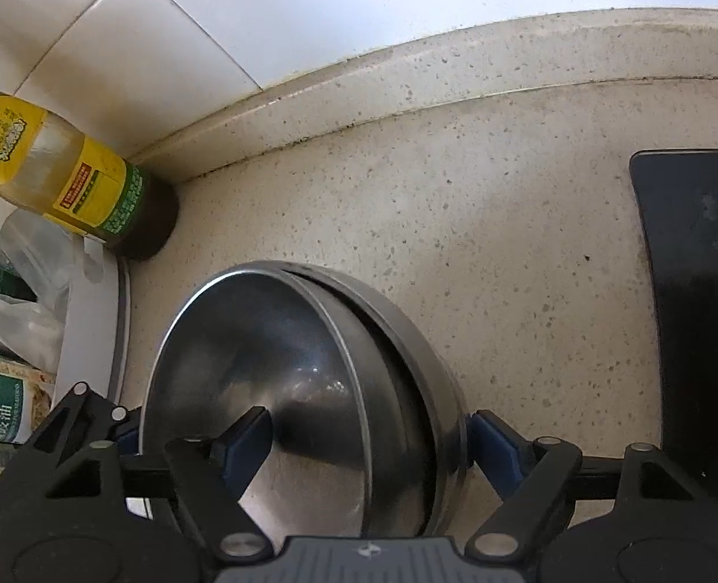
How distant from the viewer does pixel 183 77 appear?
245 millimetres

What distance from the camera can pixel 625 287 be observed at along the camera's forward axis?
0.534 ft

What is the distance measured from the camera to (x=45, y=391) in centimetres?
25.7

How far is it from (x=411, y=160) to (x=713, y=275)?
17.0 centimetres

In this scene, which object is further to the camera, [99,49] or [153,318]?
[153,318]

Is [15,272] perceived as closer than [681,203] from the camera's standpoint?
No

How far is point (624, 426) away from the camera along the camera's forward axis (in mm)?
145

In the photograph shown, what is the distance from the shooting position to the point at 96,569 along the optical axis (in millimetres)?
40

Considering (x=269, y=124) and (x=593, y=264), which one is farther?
(x=269, y=124)

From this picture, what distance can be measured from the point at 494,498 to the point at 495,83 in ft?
0.701

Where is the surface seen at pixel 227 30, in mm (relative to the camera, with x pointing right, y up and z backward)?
(-77, 153, -211)

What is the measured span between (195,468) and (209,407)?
78 millimetres

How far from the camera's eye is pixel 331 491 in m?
0.130

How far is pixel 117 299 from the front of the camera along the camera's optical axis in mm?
302

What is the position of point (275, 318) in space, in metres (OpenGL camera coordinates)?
(-0.028, -0.009, -0.144)

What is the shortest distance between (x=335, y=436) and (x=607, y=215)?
0.155 m

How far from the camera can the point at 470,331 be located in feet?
0.625

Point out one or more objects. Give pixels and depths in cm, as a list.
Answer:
- yellow-labelled oil bottle (71, 164): 23.5 cm
